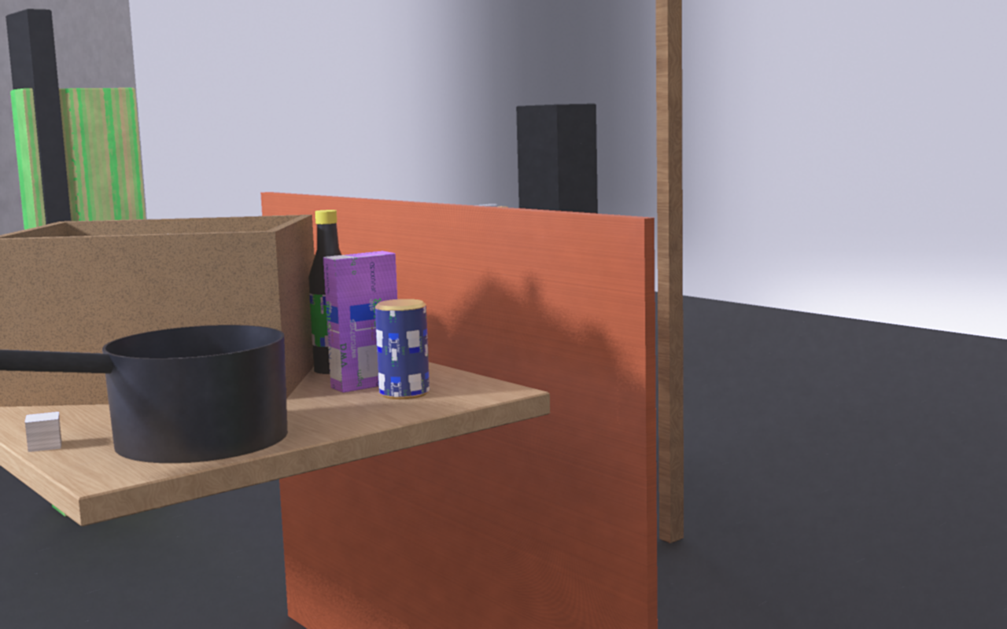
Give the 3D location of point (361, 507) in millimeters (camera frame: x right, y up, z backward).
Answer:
(-279, -380, -2260)

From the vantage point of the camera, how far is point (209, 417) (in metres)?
1.23

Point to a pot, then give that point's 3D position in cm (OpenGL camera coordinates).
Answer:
(184, 390), at (-33.7, -8.0, -121.3)

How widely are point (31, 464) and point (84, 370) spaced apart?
0.399 feet

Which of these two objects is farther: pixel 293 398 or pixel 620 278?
pixel 620 278

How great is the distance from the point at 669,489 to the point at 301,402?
64.06 inches

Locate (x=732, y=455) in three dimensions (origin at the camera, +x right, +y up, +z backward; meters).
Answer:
(0.733, -0.453, -3.682)

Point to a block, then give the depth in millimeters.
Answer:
(43, 432), 1291 millimeters

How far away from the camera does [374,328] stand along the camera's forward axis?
1540 millimetres

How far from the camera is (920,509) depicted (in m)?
3.14

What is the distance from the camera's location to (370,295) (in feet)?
5.02

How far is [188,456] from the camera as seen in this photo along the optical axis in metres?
1.23

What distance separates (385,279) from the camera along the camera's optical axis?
60.63 inches

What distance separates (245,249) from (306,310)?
0.681 feet

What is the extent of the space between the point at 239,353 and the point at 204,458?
0.390 feet

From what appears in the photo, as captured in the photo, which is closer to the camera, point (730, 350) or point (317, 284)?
point (317, 284)

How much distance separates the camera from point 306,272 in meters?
1.66

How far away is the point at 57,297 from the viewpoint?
147.8cm

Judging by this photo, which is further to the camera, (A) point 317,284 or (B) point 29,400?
(A) point 317,284
